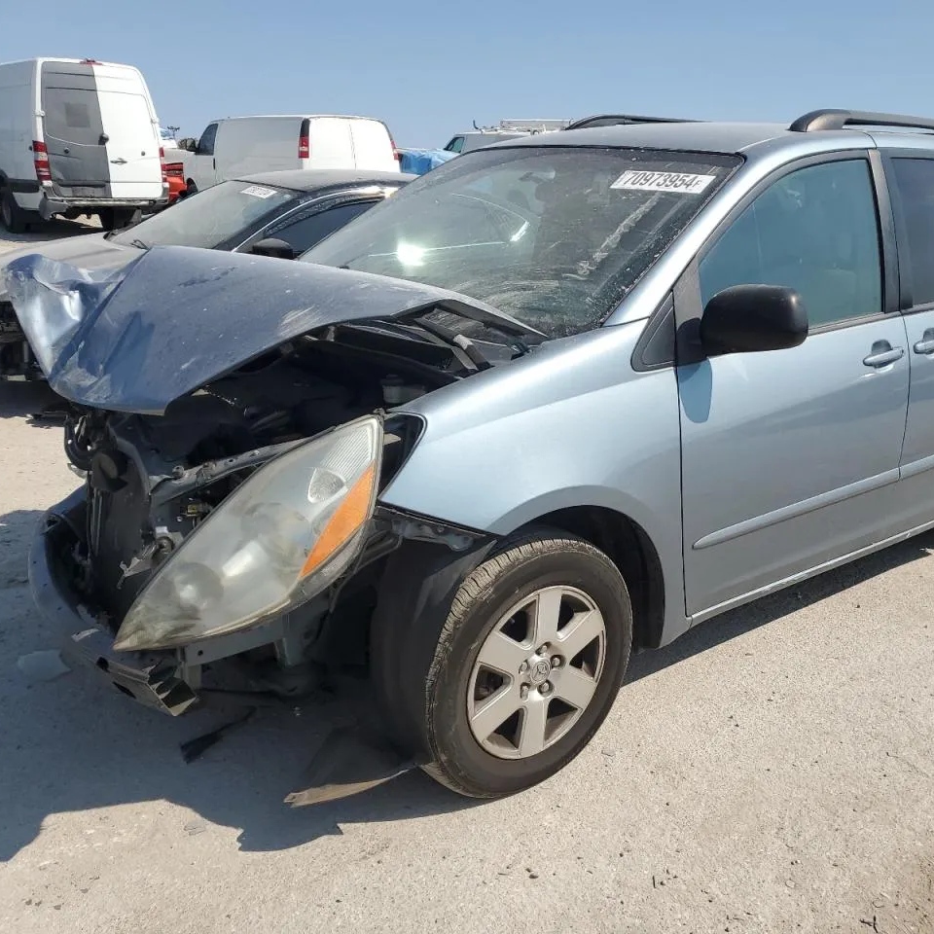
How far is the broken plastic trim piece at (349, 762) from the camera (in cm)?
257.6
